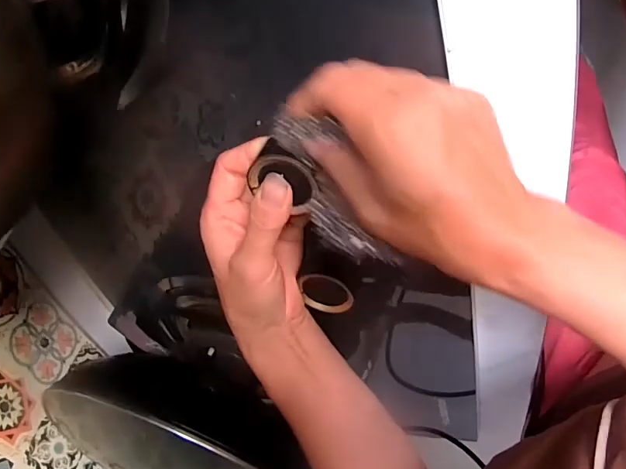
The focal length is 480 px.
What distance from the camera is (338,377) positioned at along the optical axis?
0.324 metres

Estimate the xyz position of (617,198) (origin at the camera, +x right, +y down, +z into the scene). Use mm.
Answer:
(394, -47, 530)

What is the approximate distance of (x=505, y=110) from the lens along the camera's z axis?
23.3 centimetres

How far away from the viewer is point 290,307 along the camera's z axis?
312mm

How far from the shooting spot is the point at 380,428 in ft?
1.039

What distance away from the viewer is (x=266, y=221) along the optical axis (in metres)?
0.262

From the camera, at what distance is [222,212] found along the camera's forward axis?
0.289 m

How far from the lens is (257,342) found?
30.6 centimetres

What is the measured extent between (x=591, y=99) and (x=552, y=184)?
0.623m

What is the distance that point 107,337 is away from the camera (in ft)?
1.954

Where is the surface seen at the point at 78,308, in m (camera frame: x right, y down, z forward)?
(-0.312, 0.097, 0.574)

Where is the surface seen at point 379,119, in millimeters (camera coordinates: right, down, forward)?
(25, -45, 180)

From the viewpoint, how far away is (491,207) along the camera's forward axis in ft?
0.595
